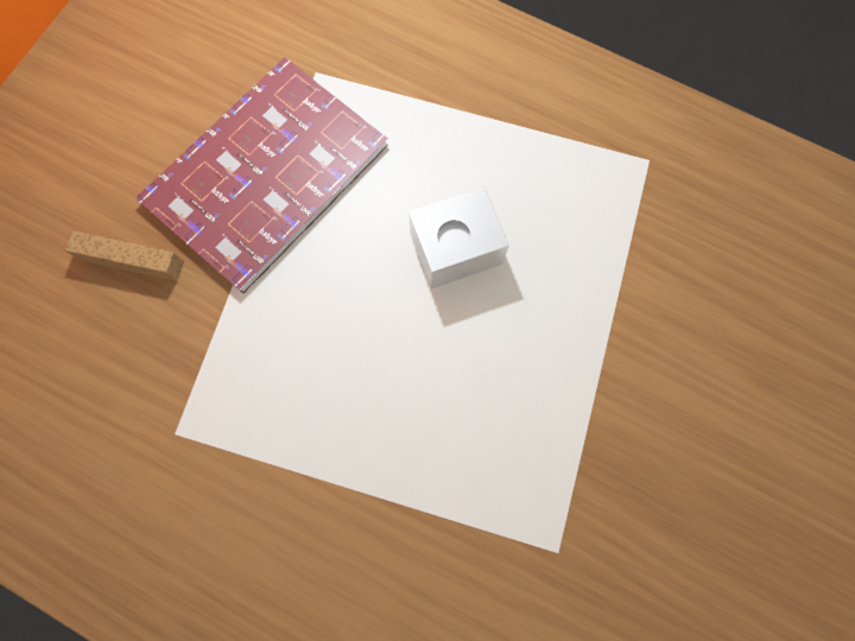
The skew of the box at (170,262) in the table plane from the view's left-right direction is 12 deg.
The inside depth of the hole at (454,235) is 9 millimetres.
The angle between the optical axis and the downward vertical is 14 deg.
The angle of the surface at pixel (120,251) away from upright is 90 deg.
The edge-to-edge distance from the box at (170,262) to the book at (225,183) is 15 millimetres.
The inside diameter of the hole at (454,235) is 31 millimetres.
